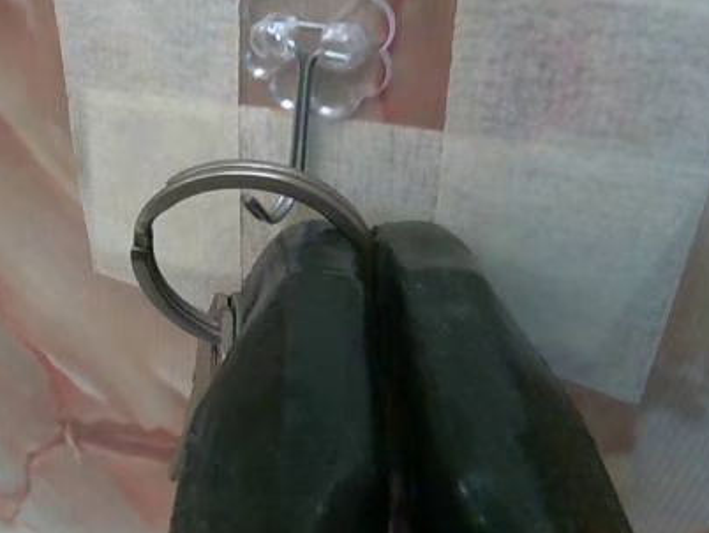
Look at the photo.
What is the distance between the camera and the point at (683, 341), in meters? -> About 0.118 m.
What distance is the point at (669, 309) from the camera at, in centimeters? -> The depth is 11.5 cm.
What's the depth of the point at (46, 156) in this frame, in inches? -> It's about 5.4 in away.
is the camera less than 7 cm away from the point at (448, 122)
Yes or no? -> No.
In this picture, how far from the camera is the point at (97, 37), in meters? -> Close to 0.118 m.
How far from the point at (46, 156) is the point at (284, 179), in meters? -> They're about 0.057 m apart.
